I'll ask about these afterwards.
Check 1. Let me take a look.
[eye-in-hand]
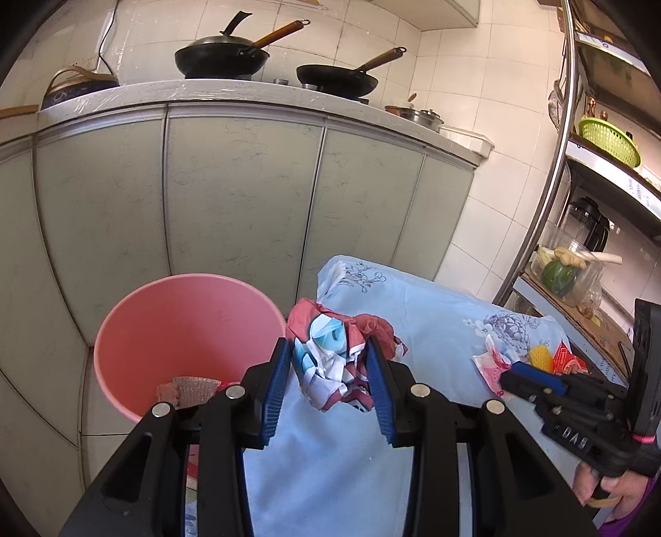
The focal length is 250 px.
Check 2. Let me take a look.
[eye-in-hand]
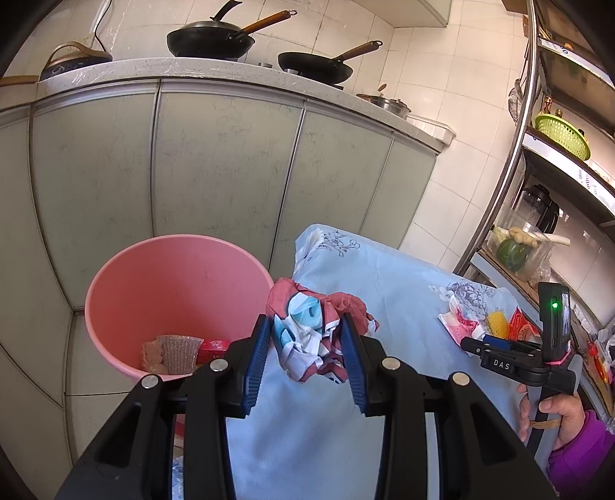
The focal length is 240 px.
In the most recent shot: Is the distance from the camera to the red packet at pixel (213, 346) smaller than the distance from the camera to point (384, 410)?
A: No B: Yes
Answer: A
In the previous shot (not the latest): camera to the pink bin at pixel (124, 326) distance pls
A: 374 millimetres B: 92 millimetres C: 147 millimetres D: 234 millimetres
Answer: D
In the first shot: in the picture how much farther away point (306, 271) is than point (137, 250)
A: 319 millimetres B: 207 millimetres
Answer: A
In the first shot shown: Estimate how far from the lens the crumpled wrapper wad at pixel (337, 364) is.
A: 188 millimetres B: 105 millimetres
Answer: B
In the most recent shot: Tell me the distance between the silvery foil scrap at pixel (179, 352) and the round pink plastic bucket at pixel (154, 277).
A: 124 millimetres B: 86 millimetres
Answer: A
